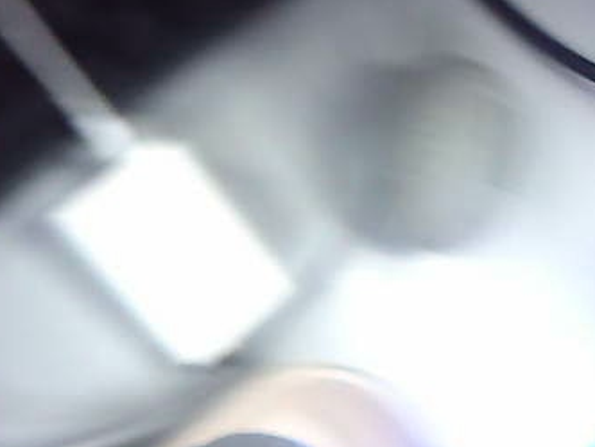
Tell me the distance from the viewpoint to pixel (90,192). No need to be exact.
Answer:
~262 millimetres
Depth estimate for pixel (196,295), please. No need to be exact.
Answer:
~274 millimetres
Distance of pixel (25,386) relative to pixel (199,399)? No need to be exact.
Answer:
~61 millimetres
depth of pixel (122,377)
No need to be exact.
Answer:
~298 millimetres
